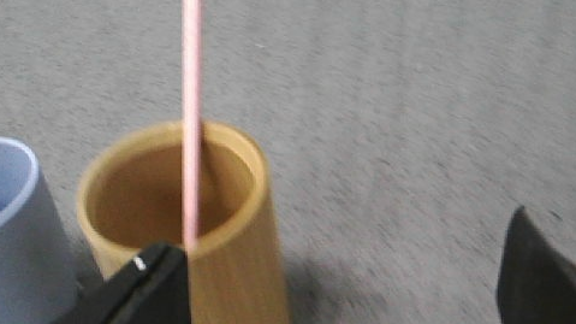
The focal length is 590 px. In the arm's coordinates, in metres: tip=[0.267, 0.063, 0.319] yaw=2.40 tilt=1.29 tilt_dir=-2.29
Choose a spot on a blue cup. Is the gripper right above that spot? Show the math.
Blue cup: pixel (10, 259)
Spot straight below the gripper: below the image
Offset right in the image ≈ -0.170 m
Offset up in the image ≈ 0.118 m
Image right, in the arm's axes = (cos(yaw), sin(yaw)) = (cos(2.40), sin(2.40)) = (-0.737, 0.675)
Image up, in the arm's axes = (-sin(yaw), cos(yaw)) = (-0.675, -0.737)
Move = offset right * image right + offset up * image up = -0.170 * (-0.737, 0.675) + 0.118 * (-0.675, -0.737) = (0.046, -0.202) m
Goal = tip + move = (0.267, 0.063) + (0.046, -0.202) = (0.313, -0.139) m
Length of the move = sqrt(0.046^2 + (-0.202)^2) = 0.207 m
Lined up (within 0.02 m)? 0.207 >= 0.02, so no
